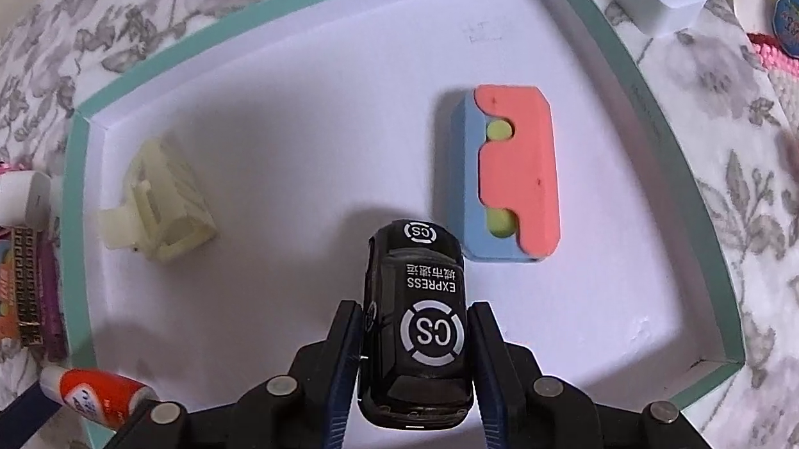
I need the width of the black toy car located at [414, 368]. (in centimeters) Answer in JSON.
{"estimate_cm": 2.8}
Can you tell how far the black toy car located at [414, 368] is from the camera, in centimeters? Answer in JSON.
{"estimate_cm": 9.3}
